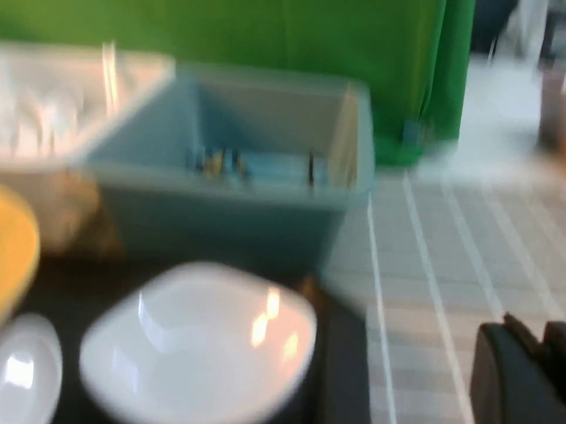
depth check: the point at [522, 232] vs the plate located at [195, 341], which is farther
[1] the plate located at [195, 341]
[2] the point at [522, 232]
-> [2]
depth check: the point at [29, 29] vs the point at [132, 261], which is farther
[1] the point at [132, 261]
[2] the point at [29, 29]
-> [2]
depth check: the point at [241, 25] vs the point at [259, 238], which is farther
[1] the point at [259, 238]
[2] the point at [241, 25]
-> [2]
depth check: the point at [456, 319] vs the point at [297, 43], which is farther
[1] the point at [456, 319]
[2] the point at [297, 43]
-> [2]
